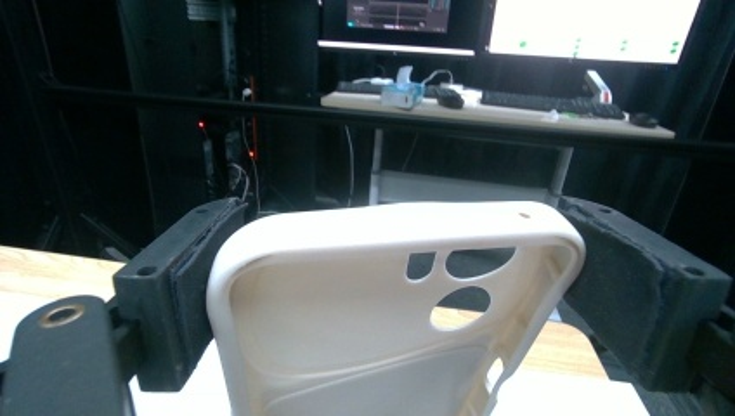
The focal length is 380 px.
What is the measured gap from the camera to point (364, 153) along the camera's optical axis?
5.842ft

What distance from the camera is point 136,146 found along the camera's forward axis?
127.5 cm

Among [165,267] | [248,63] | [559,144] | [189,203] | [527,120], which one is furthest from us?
[248,63]

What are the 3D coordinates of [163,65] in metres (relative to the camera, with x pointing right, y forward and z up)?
(-0.725, 1.339, 0.511)

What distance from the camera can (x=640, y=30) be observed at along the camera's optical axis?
1244mm

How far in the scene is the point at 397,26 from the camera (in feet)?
4.590

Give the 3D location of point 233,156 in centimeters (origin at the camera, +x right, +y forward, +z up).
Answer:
(-67.6, 191.1, 25.8)

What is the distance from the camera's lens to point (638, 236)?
0.078m

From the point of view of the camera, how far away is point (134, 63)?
119.9 centimetres

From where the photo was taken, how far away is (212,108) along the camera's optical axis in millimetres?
1069

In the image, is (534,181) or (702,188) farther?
(534,181)

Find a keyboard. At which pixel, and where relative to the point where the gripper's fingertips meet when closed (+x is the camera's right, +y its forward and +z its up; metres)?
(541, 101), offset (0.587, 1.164, 0.369)

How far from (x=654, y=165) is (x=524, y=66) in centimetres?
85.8

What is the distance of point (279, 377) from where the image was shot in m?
0.089

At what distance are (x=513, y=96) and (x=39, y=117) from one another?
153.9 centimetres

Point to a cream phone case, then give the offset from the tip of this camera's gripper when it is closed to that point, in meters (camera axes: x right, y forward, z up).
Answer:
(390, 304), offset (-0.003, -0.026, -0.016)

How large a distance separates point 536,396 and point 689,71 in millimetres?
1979

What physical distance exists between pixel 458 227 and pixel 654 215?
2.282 meters

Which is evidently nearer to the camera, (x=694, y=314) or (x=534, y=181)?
(x=694, y=314)
